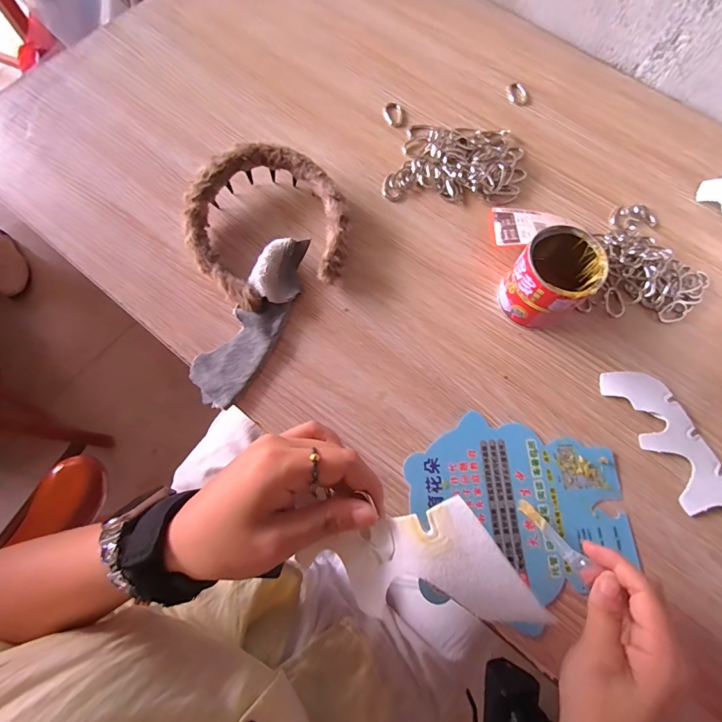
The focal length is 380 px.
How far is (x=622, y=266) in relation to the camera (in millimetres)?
372

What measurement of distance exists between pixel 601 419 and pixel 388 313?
211 mm

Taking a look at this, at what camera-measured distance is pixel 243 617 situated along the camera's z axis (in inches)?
12.71

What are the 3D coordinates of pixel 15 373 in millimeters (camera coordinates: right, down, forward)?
(-1052, 38, 1163)

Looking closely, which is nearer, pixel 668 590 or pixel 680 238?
pixel 668 590

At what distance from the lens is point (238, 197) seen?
15.82 inches

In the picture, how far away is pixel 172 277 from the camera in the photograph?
37.2cm

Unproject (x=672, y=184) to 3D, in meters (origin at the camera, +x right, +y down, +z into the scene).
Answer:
(0.344, -0.194, 0.422)

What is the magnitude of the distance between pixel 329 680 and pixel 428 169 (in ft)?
1.62

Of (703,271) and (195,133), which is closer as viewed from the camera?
(703,271)

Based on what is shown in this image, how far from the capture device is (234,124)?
1.424 feet

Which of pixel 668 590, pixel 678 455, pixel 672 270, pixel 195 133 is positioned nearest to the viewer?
pixel 668 590

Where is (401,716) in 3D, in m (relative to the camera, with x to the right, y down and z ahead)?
(0.040, 0.350, 0.377)

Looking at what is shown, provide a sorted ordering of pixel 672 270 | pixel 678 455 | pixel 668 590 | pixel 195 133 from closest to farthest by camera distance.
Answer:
pixel 668 590 < pixel 678 455 < pixel 672 270 < pixel 195 133

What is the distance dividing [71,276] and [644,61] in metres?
1.54

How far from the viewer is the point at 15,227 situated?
141.1 centimetres

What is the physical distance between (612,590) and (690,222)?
38.5cm

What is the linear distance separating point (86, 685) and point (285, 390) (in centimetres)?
21.2

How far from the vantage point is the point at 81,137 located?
0.43m

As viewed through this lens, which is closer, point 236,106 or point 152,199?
point 152,199

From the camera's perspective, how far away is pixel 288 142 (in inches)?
17.03

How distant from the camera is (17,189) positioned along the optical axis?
1.354 ft

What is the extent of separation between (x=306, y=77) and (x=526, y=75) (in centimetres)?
26.9
